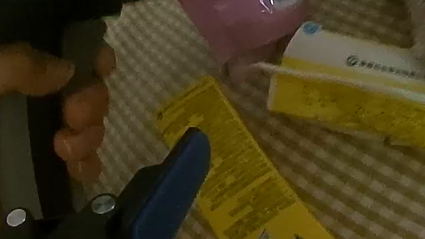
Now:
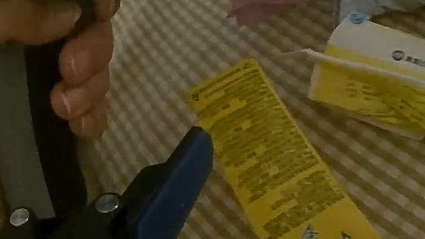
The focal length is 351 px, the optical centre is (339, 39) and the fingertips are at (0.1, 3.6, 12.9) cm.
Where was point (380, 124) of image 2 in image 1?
[339, 129]
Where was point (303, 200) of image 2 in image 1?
[257, 206]
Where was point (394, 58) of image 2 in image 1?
[348, 64]
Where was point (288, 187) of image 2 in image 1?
[244, 194]
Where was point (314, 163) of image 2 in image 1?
[266, 170]
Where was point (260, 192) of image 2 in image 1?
[219, 200]
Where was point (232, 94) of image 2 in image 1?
[191, 111]
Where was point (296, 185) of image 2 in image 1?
[250, 192]
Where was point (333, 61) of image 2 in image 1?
[288, 73]
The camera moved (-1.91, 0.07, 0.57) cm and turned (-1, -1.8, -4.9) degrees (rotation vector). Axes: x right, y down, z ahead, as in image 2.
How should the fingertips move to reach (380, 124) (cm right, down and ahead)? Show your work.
Match in image 1: (339, 129)
Lens distortion: small
Corrected for the turn = (339, 129) rotated by (1, 1.8, 4.9) degrees = (343, 123)
Parallax in x = 343 - 380 = -37 px
Pixels from centre = 343 - 339 = 4 px
Depth = (focal length × move right - pixels from centre × move ahead) / parallax = (351 × (-1.91) - 4 × 0.57) / (-37) = (-670.41 - 2.28) / (-37) = -672.69 / (-37) = 18.2 cm
Right of the camera = (x - centre x) × depth / focal length = (380 - 339) × 18.2 / 351 = 2.1 cm
Down from the camera = (y - centre y) × depth / focal length = (124 - 39) × 18.2 / 351 = 4.4 cm
Offset = (right, down, depth) - fingertips = (2.1, 4.4, 18.2) - (0.1, 3.6, 12.9) = (2.0, 0.8, 5.3) cm
Is that point where the fingertips would close? no
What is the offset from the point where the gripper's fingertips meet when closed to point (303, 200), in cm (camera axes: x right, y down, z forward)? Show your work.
Match in image 1: (257, 206)
Lens distortion: too large to triangulate
Estimated depth ≈ 11.4 cm
Right of the camera ≈ -1.3 cm
Down from the camera ≈ 5.6 cm
Offset = (right, down, depth) - fingertips = (-1.3, 5.6, 11.4) - (0.1, 3.6, 12.9) = (-1.4, 2.0, -1.5) cm
Is that point where the fingertips would close? maybe
